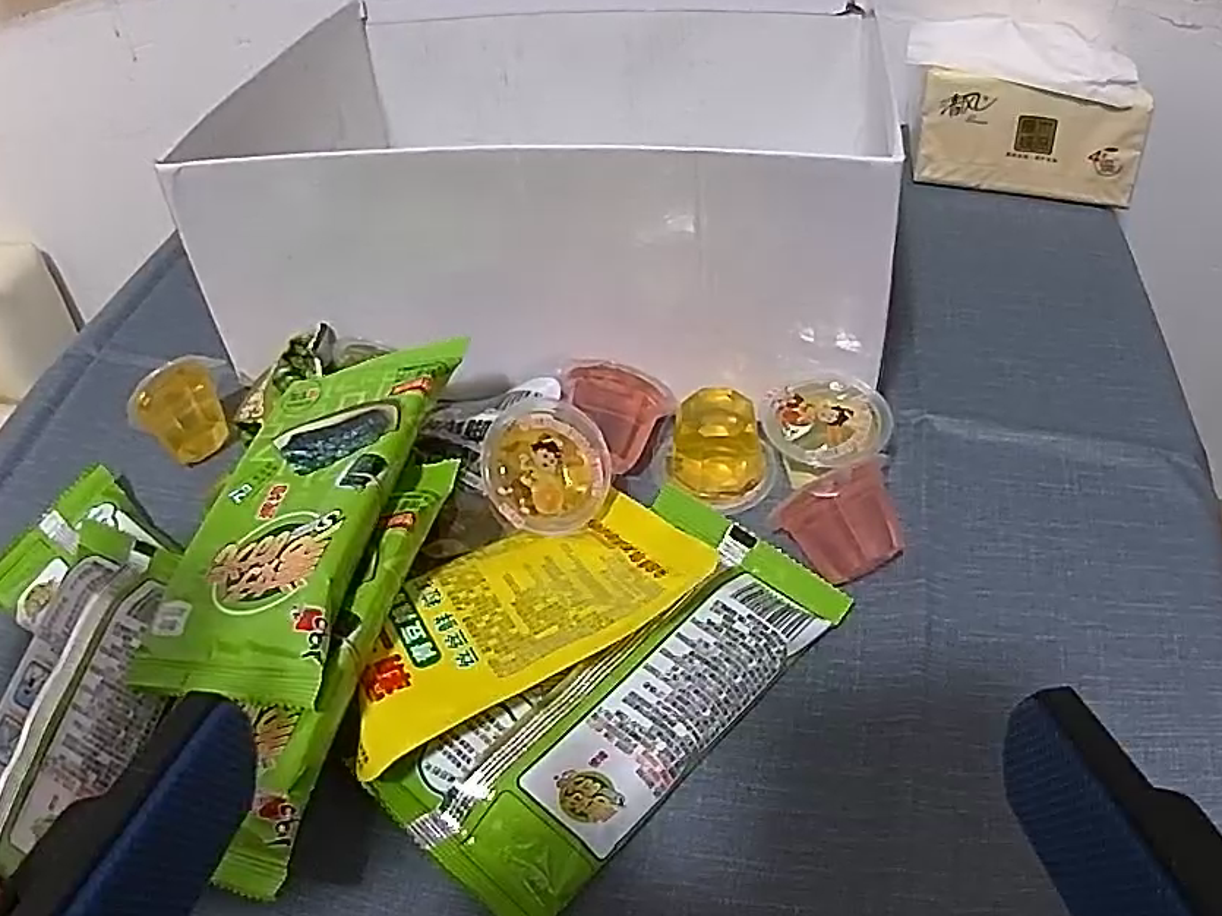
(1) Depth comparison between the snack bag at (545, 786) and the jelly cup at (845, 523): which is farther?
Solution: jelly cup
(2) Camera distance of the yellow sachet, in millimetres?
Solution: 270
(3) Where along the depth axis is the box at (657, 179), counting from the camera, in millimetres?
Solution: 284
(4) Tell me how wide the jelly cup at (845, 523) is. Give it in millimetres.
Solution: 34
